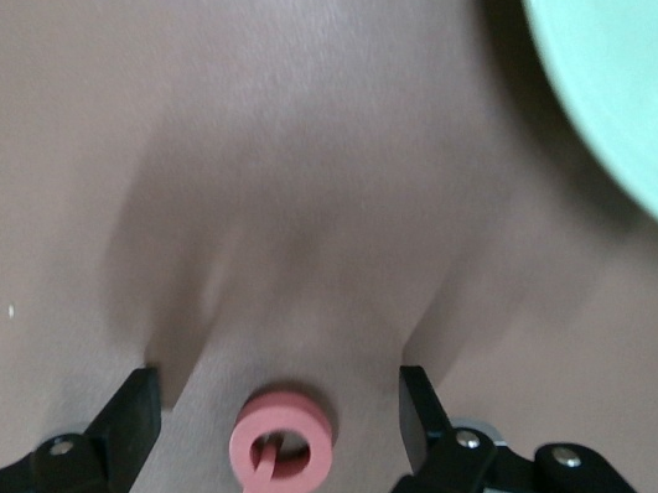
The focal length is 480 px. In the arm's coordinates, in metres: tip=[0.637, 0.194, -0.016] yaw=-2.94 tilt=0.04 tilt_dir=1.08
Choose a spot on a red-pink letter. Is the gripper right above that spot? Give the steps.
Red-pink letter: at (280, 447)
Where the gripper would land: (278, 380)
Error right in the image ~ 0.001 m
Error up in the image ~ -0.018 m
Image right, in the arm's axes = (cos(yaw), sin(yaw)) = (cos(-2.94), sin(-2.94)) = (-0.980, -0.200)
Image up, in the arm's axes = (-sin(yaw), cos(yaw)) = (0.200, -0.980)
Move = error right * image right + error up * image up = 0.001 * (-0.980, -0.200) + (-0.018) * (0.200, -0.980) = (-0.005, 0.017) m
Goal = tip + move = (0.637, 0.194) + (-0.005, 0.017) = (0.632, 0.211) m
Length of the move = sqrt((-0.005)**2 + 0.017**2) = 0.018 m
Lined up (within 0.02 m)? 0.018 < 0.02, so yes
